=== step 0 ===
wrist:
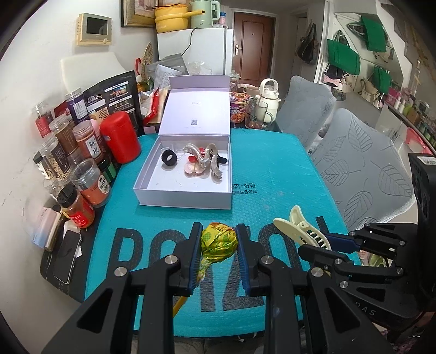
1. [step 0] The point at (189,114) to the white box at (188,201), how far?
Estimated: 30.4 centimetres.
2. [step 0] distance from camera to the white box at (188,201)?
About 36.2 centimetres from the camera.
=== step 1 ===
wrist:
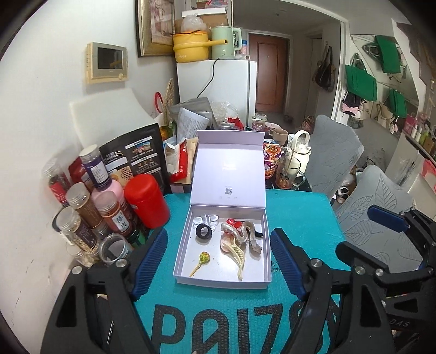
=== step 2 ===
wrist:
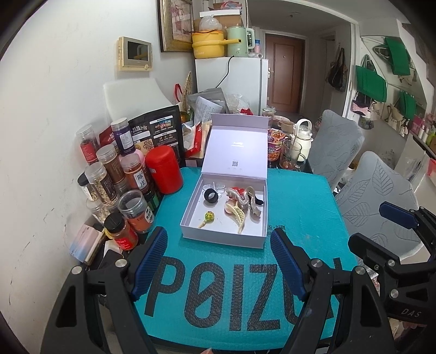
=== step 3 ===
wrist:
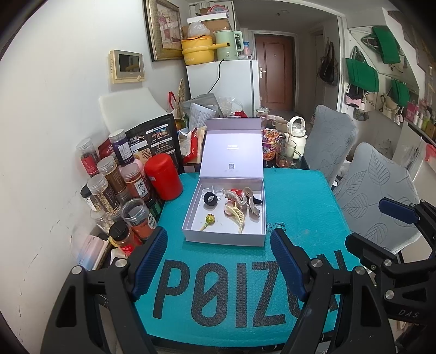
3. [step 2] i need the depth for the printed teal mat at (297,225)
45.1 centimetres or so.
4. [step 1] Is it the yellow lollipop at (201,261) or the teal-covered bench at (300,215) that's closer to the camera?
That's the yellow lollipop.
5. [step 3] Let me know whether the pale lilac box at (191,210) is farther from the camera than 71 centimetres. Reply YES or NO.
NO.
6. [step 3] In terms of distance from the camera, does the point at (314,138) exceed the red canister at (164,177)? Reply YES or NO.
YES.
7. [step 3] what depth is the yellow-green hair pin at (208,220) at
49.0 centimetres from the camera.
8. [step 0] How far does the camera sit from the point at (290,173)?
Depth: 46.0 centimetres.
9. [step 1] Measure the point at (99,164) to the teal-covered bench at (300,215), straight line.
Looks like 61.1 centimetres.
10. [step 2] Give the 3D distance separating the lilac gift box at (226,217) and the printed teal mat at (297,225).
Just about 21.8 centimetres.
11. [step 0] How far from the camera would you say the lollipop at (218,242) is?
I'd say 10.1 centimetres.
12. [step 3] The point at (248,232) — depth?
The point at (248,232) sits about 46.0 centimetres away.
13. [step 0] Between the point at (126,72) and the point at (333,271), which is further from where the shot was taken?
The point at (126,72) is the more distant one.
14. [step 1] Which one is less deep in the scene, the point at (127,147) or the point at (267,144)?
The point at (127,147), I think.
